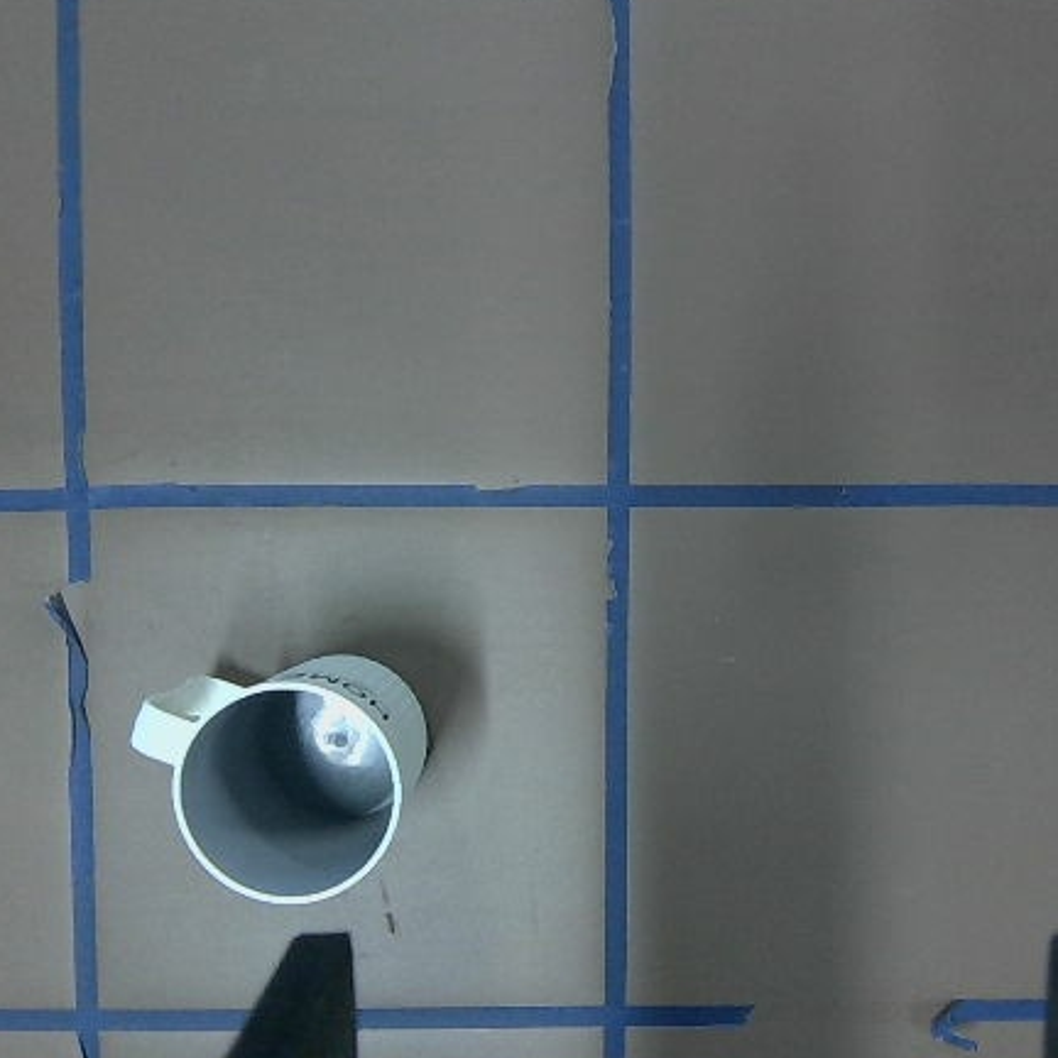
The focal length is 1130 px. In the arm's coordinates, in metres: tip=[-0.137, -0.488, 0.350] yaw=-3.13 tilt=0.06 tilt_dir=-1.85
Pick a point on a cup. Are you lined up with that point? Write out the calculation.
Cup: at (295, 765)
Going straight down, the gripper lands at: (618, 647)
Gap right in the picture ≈ -0.148 m
Gap up in the picture ≈ -0.051 m
Picture right, in the arm's axes = (cos(yaw), sin(yaw)) = (cos(-3.13), sin(-3.13)) = (-1.000, -0.012)
Picture up, in the arm's axes = (-sin(yaw), cos(yaw)) = (0.012, -1.000)
Move = gap right * picture right + gap up * picture up = -0.148 * (-1.000, -0.012) + (-0.051) * (0.012, -1.000) = (0.147, 0.053) m
Goal = tip + move = (-0.137, -0.488) + (0.147, 0.053) = (0.010, -0.435) m
Length of the move = sqrt(0.147^2 + 0.053^2) = 0.156 m
Lined up (within 0.02 m)? 0.156 >= 0.02, so no
